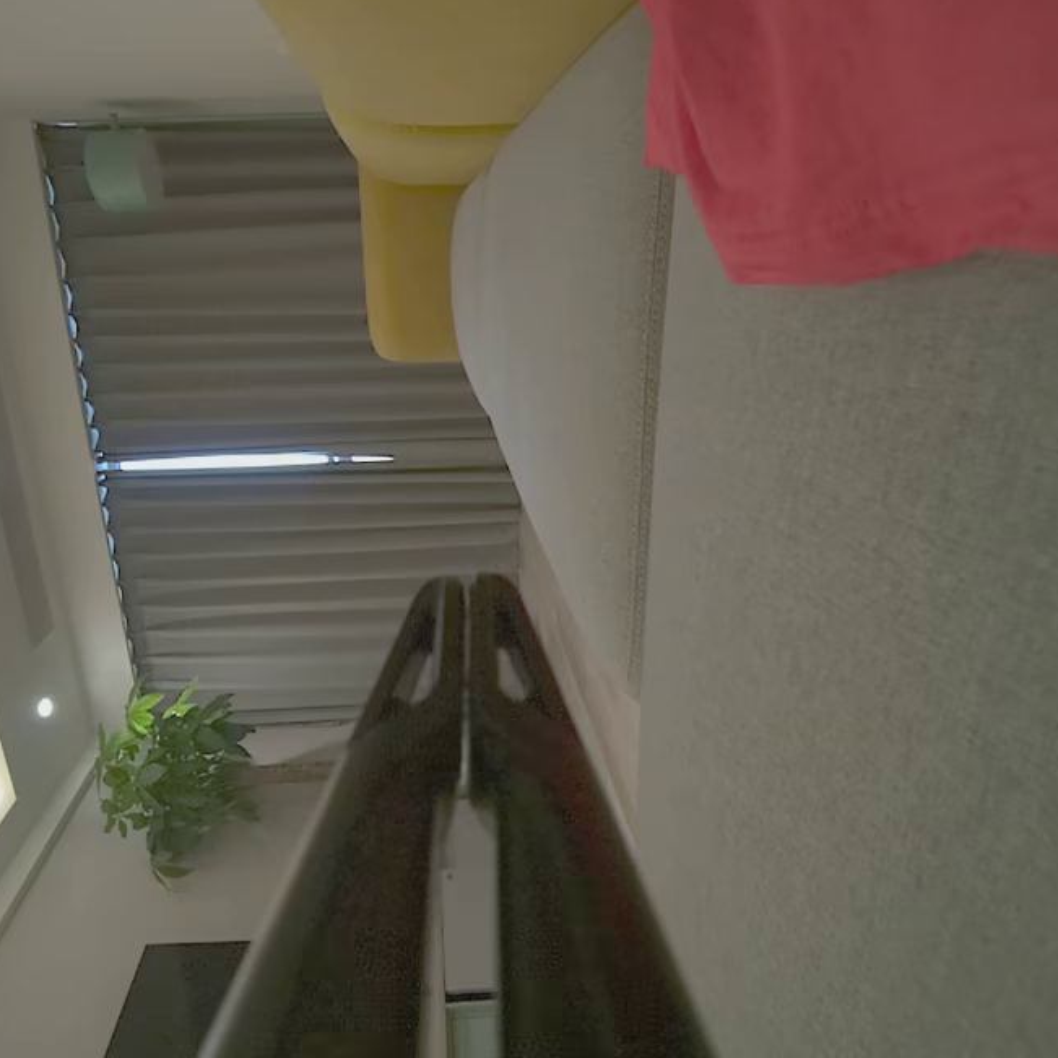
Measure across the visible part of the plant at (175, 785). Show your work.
Actual size ≈ 69.9 cm
Edge pixels: (169, 708), (183, 875)
Size in pixels = √((183 − 169)² + (875 − 708)²) = 168 px
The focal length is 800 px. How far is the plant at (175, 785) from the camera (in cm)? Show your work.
Depth = focal length × actual size / size in pixels = 800 × 69.9 / 168 = 332.9 cm
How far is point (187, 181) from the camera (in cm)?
335.5
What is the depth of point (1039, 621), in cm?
14.3
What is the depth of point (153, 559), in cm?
393.7
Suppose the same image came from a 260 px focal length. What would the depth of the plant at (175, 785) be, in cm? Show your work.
Depth = focal length × actual size / size in pixels = 260 × 69.9 / 168 = 108.2 cm
